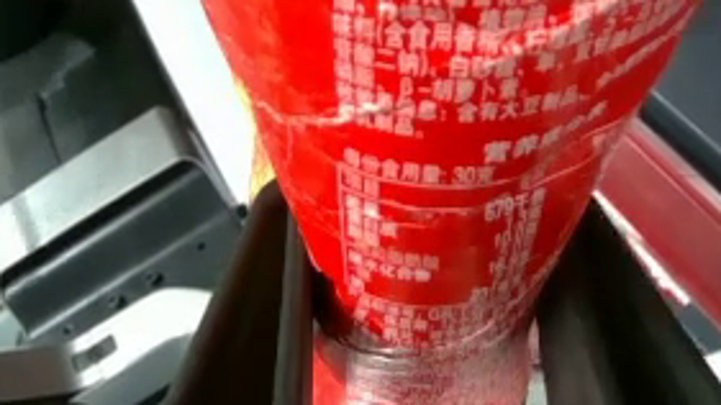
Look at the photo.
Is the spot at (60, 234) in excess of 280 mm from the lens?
yes
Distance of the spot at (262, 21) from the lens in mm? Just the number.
67
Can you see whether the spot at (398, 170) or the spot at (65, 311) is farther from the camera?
spot at (65, 311)
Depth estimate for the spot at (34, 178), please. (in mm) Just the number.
527
